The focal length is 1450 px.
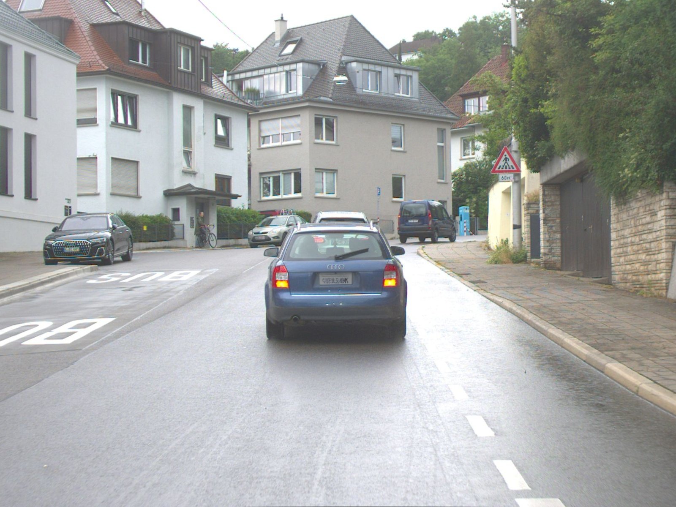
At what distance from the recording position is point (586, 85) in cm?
2660

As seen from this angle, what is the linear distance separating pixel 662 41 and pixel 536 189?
20.9 meters

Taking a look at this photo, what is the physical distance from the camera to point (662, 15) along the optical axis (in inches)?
942

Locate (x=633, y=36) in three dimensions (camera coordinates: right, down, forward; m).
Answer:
(5.17, -3.78, 25.28)

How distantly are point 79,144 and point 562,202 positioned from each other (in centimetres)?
2489

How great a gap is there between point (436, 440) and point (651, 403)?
2.65 m

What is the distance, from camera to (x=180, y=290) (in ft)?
89.9

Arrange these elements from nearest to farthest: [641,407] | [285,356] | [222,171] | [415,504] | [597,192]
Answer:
[415,504] < [641,407] < [285,356] < [597,192] < [222,171]

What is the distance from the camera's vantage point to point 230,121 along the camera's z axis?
7489cm

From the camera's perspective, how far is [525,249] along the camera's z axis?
38.7m

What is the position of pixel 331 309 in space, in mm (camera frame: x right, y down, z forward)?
(-71, 627, 16498)

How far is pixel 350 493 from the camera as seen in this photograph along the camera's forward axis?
8.25 metres

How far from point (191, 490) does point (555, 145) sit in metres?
25.8

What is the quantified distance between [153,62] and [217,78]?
6367mm

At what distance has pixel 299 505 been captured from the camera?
25.9 ft

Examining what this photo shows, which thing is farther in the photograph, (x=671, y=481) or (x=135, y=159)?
(x=135, y=159)

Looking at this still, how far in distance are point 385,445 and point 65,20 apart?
5796cm

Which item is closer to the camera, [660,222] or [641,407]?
[641,407]

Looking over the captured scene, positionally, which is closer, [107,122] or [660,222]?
[660,222]

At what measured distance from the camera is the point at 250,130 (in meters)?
74.7

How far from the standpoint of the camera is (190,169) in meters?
68.3

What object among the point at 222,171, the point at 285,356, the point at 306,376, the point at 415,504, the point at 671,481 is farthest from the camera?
the point at 222,171

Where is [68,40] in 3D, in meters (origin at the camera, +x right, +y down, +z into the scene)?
(-10.09, -7.92, 54.33)
